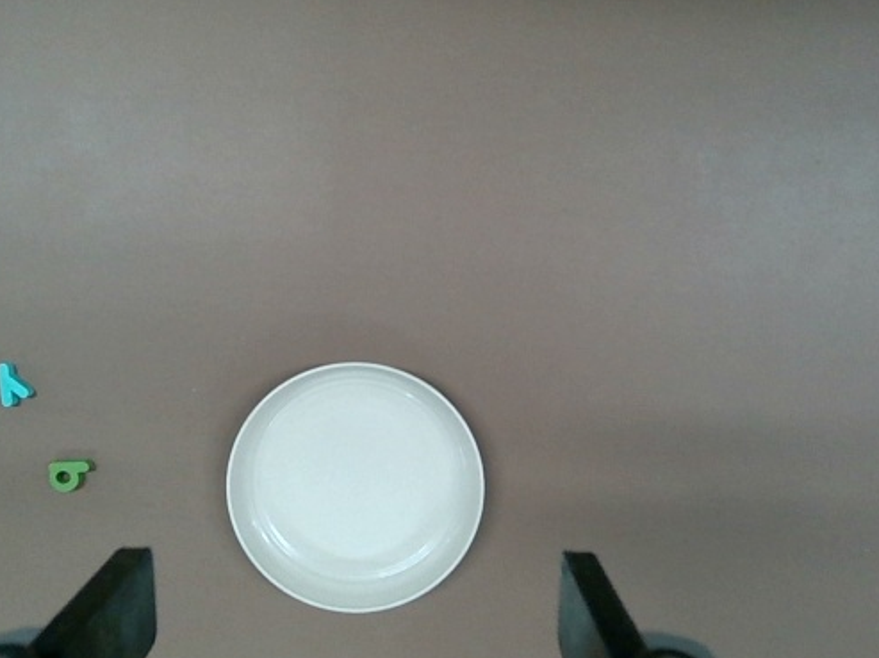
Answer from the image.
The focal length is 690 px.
The plate at pixel (355, 475) — how wide is it in reality?
(A) 10.9 centimetres (B) 20.0 centimetres
B
What's the depth to the plate at pixel (355, 475)?
(A) 55.0 centimetres (B) 28.7 centimetres
A
